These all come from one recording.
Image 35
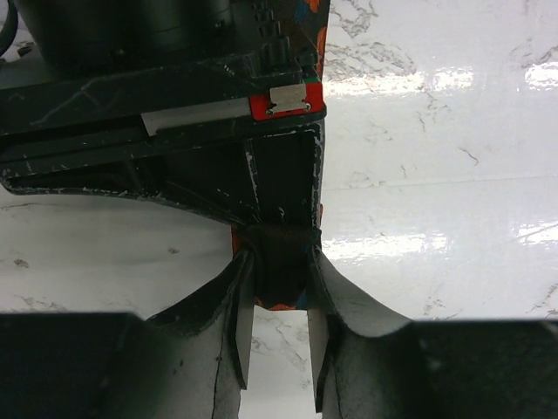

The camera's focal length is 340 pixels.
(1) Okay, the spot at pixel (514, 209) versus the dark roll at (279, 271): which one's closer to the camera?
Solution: dark roll at (279, 271)
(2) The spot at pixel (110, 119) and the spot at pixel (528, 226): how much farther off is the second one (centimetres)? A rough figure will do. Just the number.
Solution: 9
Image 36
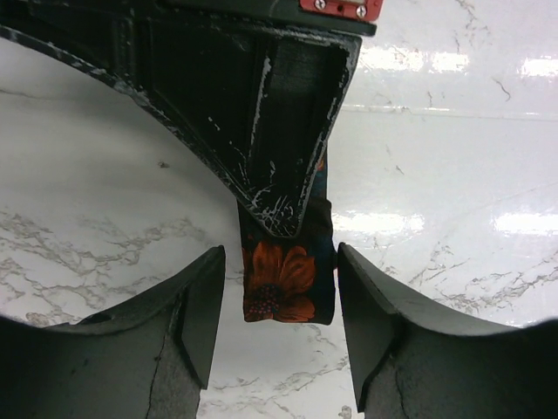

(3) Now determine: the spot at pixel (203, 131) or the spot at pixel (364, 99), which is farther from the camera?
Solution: spot at pixel (364, 99)
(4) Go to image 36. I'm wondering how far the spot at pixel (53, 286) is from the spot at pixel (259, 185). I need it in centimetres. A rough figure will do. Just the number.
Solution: 12
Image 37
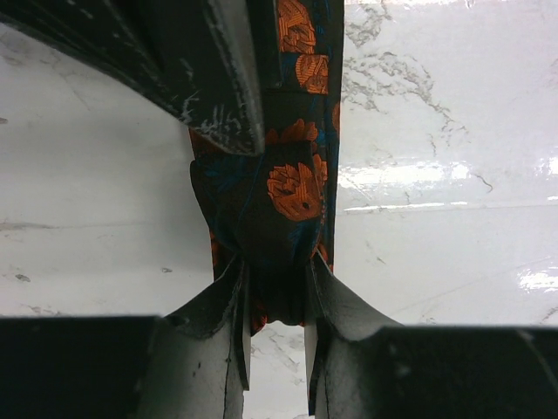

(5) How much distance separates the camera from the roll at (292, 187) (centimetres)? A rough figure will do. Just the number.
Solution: 12
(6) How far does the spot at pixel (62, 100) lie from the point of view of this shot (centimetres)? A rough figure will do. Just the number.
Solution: 15
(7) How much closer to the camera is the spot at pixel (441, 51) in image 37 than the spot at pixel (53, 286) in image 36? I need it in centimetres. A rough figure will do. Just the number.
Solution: 3
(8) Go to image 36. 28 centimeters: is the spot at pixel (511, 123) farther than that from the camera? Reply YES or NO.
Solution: NO
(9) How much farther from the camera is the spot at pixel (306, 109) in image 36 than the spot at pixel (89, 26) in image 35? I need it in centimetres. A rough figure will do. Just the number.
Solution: 3
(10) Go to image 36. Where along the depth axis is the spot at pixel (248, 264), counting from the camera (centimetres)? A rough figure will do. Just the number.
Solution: 14
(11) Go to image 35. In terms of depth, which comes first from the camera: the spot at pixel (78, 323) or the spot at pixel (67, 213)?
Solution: spot at pixel (78, 323)
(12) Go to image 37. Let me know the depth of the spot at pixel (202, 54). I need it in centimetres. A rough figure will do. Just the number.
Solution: 8
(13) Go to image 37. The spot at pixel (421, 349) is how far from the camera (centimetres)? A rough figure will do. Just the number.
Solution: 3
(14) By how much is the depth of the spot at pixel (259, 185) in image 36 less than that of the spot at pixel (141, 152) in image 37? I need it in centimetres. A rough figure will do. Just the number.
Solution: 3
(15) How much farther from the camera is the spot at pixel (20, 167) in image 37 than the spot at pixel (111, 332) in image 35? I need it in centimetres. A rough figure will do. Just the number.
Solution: 12
